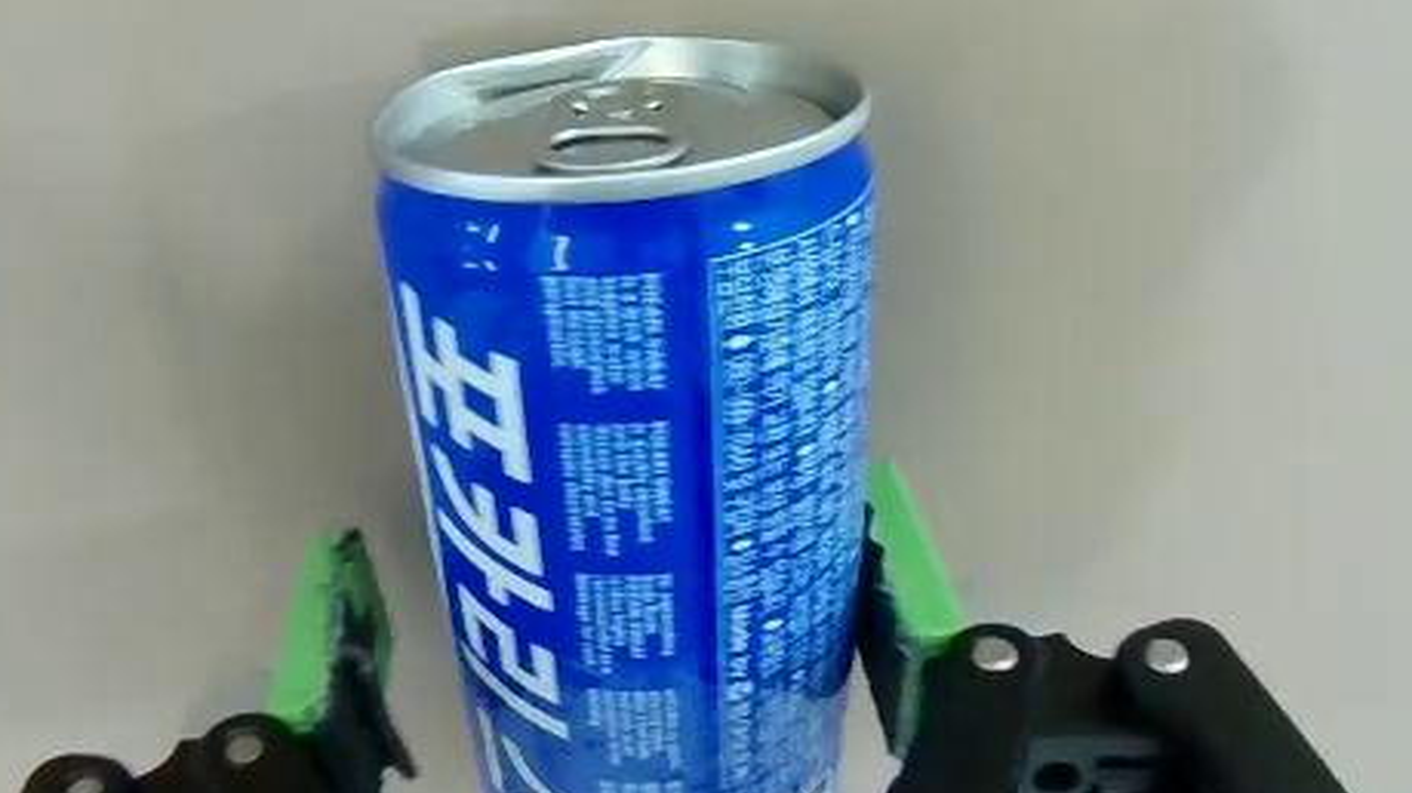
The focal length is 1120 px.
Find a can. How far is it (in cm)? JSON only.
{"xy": [629, 232], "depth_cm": 9.7}
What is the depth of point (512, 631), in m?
0.112
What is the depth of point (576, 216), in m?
0.098
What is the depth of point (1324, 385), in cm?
15.9
